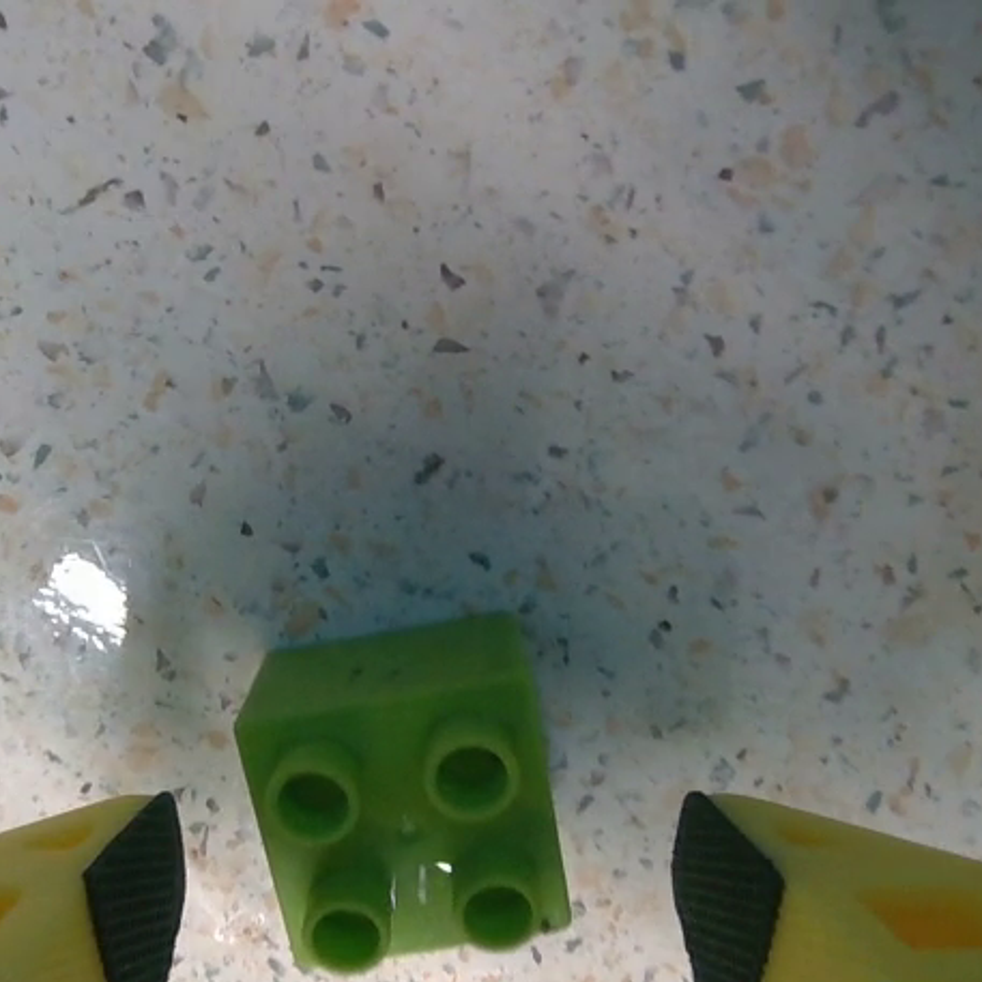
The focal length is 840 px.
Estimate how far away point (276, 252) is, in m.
0.094
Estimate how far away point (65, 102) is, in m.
0.090
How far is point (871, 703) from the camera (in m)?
0.106
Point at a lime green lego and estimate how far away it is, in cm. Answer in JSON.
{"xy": [402, 806], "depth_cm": 8.8}
